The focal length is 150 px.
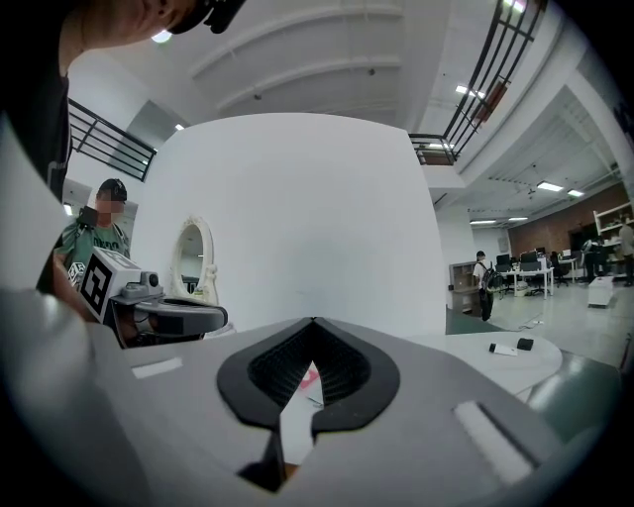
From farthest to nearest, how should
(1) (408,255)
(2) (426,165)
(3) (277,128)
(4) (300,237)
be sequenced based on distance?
(2) (426,165), (3) (277,128), (4) (300,237), (1) (408,255)

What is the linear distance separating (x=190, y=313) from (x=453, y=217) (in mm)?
4674

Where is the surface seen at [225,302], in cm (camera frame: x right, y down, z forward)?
(-62.9, 35.7, 91.3)

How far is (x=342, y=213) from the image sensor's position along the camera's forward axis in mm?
800

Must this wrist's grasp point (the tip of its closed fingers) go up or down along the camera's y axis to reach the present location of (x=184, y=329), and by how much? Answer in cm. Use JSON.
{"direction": "down", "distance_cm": 2.8}

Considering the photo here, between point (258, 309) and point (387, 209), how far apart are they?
946 mm

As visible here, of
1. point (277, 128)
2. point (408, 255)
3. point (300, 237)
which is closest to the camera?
point (408, 255)

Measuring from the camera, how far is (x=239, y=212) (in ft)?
3.186

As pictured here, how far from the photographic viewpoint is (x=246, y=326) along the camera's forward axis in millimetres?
851

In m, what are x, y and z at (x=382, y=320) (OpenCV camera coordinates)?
(0.336, 0.352, 0.682)

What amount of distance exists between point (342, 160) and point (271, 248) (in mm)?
690

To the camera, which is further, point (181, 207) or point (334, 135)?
point (181, 207)

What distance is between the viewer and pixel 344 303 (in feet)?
2.424

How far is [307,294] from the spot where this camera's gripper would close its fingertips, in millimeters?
708

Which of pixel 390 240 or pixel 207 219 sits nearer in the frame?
pixel 390 240

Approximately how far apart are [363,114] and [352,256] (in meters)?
5.567

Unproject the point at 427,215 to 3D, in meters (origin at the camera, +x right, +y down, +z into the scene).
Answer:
(0.603, -0.193, 0.695)

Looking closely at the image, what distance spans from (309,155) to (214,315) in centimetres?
103.7

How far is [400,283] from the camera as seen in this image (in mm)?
687

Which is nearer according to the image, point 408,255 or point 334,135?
point 408,255

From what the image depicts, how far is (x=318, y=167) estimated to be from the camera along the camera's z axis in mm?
870

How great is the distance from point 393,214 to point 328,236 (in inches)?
14.68

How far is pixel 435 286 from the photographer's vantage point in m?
0.641

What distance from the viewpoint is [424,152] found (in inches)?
89.05

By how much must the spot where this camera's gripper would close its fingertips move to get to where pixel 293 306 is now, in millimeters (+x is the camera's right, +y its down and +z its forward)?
(-119, 256, 691)

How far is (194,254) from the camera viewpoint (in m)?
1.067

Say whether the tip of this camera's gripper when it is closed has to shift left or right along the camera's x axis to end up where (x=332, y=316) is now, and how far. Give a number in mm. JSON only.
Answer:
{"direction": "right", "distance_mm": 90}
